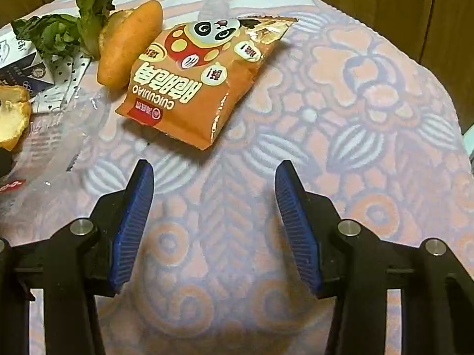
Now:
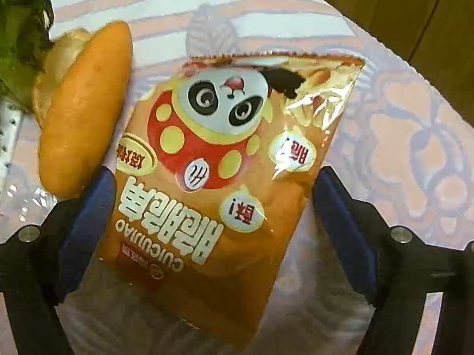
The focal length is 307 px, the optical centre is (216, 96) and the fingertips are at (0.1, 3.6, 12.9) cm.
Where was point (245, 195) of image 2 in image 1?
[217, 66]
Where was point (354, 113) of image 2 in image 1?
[301, 45]
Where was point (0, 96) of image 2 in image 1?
[77, 48]
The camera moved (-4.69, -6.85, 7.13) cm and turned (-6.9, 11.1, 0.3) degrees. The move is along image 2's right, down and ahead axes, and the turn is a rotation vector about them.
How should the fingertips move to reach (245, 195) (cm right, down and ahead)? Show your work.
Match in image 1: (217, 66)
Lens distortion: small
Corrected for the turn = (217, 66) rotated by (6.9, -11.1, -0.3) degrees = (156, 27)
Parallax in y = 27 - 195 = -168 px
Pixels from centre = 27 - 96 = -69 px
Depth = (focal length * move down - pixels from centre * move ahead) / parallax = (307 * (-6.85) - (-69) * 7.13) / (-168) = (-2102.95 - (-491.97)) / (-168) = -1610.98 / (-168) = 9.6 cm
Right of the camera = (x - centre x) * depth / focal length = (245 - 216) * 9.6 / 307 = 0.9 cm
Down from the camera = (y - centre y) * depth / focal length = (195 - 96) * 9.6 / 307 = 3.1 cm
Offset = (right, down, depth) - fingertips = (0.9, 3.1, 9.6) - (0.1, 3.6, 12.9) = (0.8, -0.5, -3.3) cm
Would closing now pinch that exact spot? maybe
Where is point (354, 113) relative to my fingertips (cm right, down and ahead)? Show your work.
Match in image 1: (301, 45)
Lens distortion: large, but it mostly cancels out here
Corrected for the turn = (301, 45) rotated by (6.9, -11.1, -0.3) degrees = (241, 8)
Parallax in x = 241 - 354 = -113 px
Pixels from centre = 241 - 216 = 25 px
Depth = (focal length * move right - pixels from centre * move ahead) / parallax = (307 * (-4.69) - 25 * 7.13) / (-113) = (-1439.83 - 178.25) / (-113) = -1618.08 / (-113) = 14.3 cm
Right of the camera: about 6.9 cm
Down from the camera: about 0.9 cm
Offset = (right, down, depth) - fingertips = (6.9, 0.9, 14.3) - (0.1, 3.6, 12.9) = (6.8, -2.7, 1.4) cm
Would closing now pinch that exact spot? no
